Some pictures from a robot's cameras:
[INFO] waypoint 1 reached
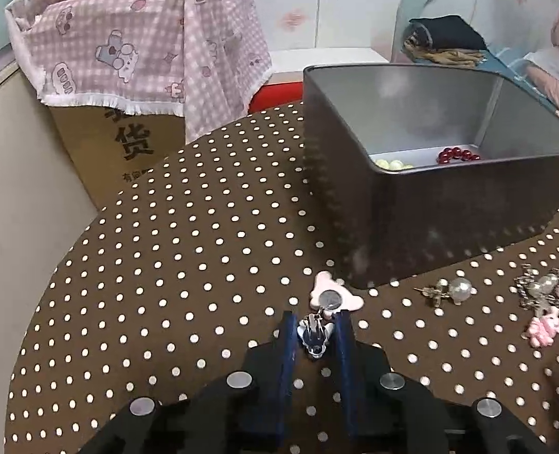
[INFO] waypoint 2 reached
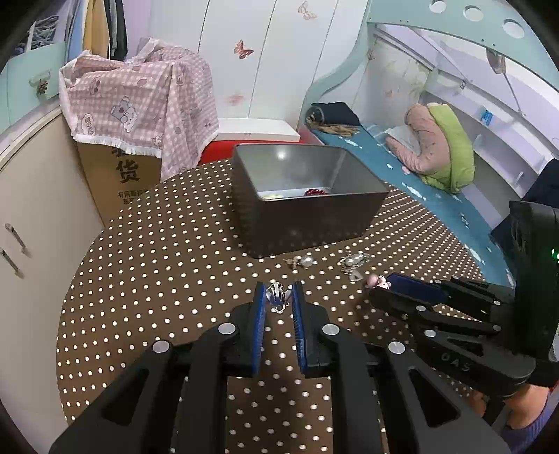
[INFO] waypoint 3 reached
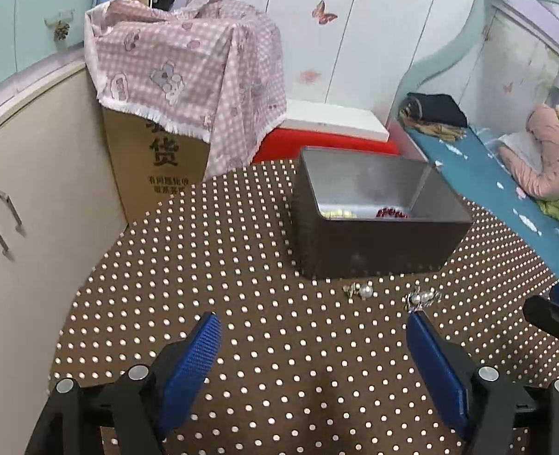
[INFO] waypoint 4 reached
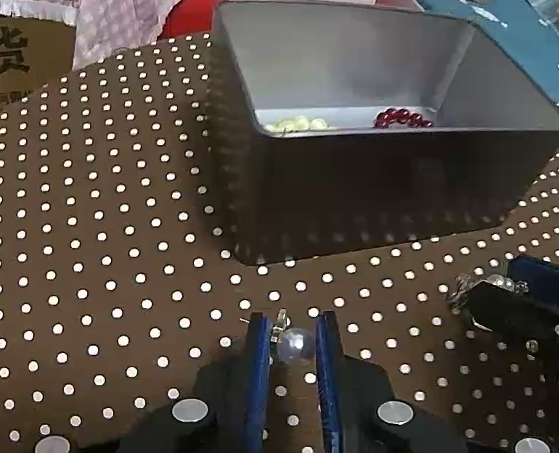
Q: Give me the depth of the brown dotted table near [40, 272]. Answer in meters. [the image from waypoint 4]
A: 0.162 m
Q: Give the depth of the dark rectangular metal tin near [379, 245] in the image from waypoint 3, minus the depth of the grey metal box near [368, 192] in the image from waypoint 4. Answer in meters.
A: 0.049 m
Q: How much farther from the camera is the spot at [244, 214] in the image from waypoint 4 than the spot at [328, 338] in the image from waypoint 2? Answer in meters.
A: 0.086 m
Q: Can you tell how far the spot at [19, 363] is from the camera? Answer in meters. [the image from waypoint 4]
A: 0.139 m
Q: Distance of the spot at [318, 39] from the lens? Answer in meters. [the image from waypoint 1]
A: 1.283 m
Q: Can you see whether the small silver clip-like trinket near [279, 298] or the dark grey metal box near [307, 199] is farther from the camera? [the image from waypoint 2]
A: The dark grey metal box
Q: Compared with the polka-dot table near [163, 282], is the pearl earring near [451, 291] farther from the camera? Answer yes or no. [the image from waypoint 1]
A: No
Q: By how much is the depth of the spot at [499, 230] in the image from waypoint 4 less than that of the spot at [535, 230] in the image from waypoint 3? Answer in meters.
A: 0.612 m
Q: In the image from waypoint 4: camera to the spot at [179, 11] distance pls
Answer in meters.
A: 1.068 m
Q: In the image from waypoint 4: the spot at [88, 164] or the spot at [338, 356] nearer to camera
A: The spot at [338, 356]
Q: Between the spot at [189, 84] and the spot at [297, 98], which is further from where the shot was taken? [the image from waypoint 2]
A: The spot at [297, 98]
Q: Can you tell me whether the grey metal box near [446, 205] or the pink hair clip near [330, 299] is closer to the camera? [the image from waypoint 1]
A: The grey metal box
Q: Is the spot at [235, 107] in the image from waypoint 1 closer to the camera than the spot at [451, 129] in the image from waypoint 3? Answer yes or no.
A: Yes
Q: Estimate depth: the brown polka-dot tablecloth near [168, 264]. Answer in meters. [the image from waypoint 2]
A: 0.175 m
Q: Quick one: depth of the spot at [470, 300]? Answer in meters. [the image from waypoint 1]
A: 0.132 m
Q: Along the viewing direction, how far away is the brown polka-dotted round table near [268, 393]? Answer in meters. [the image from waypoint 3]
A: 0.162 m
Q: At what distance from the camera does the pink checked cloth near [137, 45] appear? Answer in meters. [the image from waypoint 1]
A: 0.531 m
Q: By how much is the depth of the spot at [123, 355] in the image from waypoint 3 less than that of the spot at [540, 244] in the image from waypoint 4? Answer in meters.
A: 0.046 m
